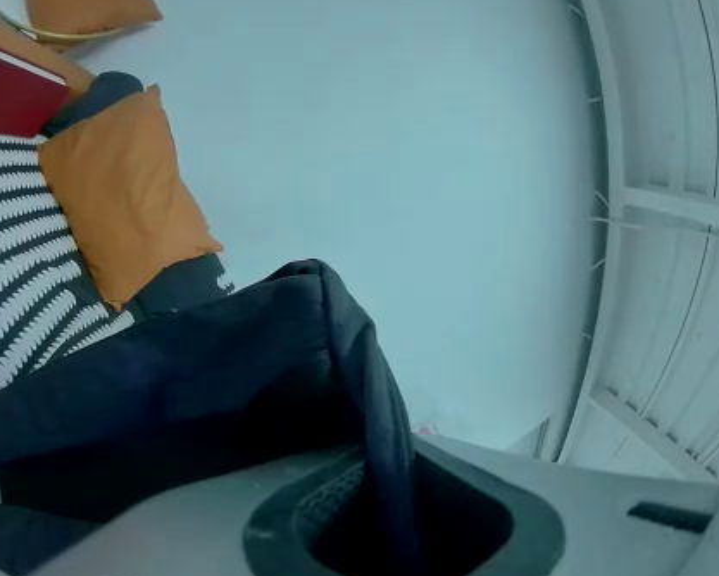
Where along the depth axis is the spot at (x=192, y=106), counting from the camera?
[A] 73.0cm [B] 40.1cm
A
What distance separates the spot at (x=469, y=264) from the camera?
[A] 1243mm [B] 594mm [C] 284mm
A
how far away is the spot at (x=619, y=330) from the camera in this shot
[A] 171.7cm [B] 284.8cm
A
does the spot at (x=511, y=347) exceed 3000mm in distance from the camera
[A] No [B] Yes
A
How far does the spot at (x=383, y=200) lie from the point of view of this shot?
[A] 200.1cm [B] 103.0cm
B
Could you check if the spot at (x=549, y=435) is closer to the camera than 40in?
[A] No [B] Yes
A
